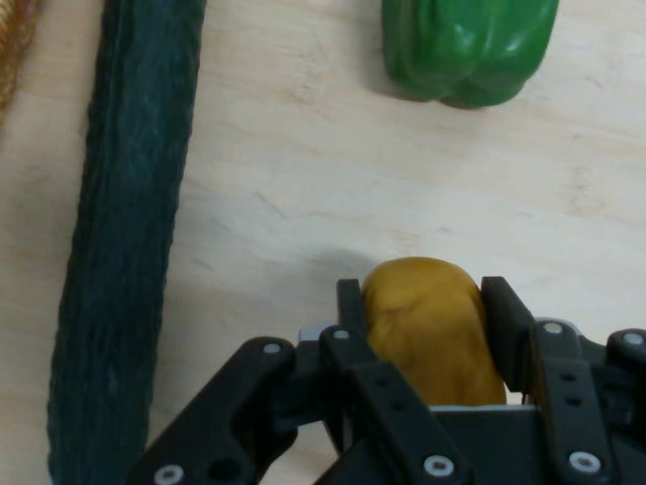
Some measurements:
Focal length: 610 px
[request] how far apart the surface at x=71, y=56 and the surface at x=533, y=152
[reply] 20.6 cm
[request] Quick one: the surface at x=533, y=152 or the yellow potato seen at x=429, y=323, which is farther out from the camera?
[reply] the surface at x=533, y=152
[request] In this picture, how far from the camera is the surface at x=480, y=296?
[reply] 19.0 cm
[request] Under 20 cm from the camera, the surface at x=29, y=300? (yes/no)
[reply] no
